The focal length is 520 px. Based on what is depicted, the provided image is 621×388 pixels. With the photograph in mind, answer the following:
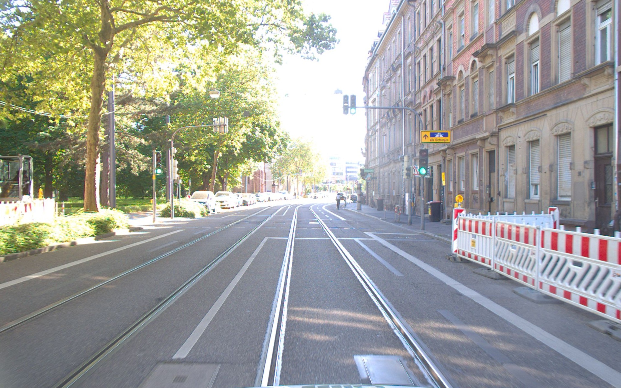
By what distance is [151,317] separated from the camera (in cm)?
648

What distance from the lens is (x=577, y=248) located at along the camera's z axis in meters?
7.10

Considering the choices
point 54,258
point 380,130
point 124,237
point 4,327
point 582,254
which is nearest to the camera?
point 4,327

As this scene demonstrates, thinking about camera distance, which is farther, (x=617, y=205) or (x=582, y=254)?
(x=617, y=205)

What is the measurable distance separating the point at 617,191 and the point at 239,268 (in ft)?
30.7

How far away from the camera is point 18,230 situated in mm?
13516

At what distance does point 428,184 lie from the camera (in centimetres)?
3324

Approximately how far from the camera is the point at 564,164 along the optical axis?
52.2ft

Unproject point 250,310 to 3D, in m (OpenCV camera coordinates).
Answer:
(-0.87, 1.52, 6.95)

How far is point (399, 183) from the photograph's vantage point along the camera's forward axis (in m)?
41.7

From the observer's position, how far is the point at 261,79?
44.4 m

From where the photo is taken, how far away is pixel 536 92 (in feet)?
59.4

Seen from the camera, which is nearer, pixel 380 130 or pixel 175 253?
pixel 175 253

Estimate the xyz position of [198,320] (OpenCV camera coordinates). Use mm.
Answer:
(-1416, 1494, 6292)

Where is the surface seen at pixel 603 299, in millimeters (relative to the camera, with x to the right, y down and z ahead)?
(3576, 1288, 6494)

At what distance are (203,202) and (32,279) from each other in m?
30.3

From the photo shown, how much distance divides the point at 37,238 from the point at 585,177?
588 inches

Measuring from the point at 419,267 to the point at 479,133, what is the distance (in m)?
13.6

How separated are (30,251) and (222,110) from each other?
31613 mm

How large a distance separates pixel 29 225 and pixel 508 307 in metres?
14.4

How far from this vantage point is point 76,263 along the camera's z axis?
11452 millimetres

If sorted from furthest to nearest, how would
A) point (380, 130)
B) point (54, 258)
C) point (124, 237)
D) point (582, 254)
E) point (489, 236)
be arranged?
point (380, 130), point (124, 237), point (54, 258), point (489, 236), point (582, 254)
